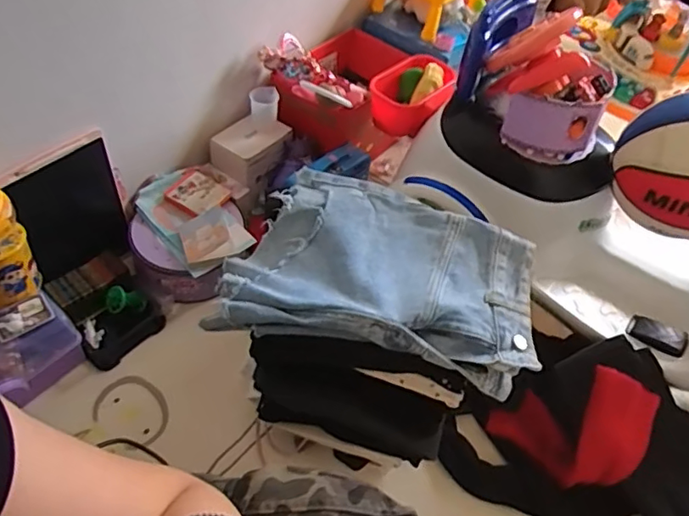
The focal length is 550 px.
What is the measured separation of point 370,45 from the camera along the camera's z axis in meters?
1.258

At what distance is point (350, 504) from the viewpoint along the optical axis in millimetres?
378

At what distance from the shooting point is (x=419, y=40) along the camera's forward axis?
122.8cm

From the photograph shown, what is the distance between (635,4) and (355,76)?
1.900 ft

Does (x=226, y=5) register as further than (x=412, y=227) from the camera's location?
Yes

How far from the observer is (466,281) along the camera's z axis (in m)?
0.666

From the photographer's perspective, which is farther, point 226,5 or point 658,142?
point 226,5

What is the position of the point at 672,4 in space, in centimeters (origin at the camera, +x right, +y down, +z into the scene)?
(62.9, -48.7, 106.6)

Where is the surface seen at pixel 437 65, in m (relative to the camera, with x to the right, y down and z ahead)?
(0.175, -0.363, 1.028)

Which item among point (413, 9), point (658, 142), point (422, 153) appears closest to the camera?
point (658, 142)

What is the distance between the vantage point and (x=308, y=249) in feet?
2.197

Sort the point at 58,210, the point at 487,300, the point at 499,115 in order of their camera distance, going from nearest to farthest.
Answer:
the point at 487,300
the point at 499,115
the point at 58,210

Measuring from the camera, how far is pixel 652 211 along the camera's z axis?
74.4 cm

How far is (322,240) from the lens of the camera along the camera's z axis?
0.673m

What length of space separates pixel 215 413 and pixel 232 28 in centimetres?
66.2

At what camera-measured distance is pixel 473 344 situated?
60.1cm

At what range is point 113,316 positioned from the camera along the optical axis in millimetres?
927

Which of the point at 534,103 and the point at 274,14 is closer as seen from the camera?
the point at 534,103

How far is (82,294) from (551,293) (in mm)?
789

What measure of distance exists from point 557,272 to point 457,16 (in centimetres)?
64.0

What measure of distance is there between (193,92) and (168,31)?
150 millimetres

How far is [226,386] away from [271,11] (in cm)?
67.9

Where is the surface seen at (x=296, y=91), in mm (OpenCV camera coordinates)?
(-90, -311, 1005)
